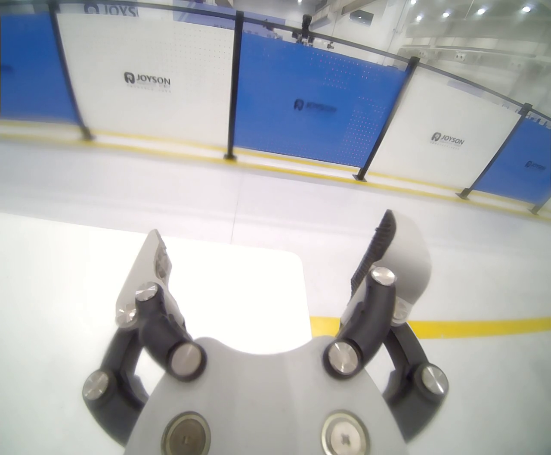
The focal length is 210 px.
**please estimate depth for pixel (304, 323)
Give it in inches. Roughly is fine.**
The camera is 15 in from pixel (304, 323).

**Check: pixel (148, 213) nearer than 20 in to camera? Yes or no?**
No.

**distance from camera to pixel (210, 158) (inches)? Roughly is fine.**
79 in.

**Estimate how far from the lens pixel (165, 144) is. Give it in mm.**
The depth is 2036 mm.

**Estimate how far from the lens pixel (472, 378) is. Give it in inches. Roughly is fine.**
Approximately 35 in.

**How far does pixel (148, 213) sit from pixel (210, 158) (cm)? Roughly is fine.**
They're about 87 cm apart.

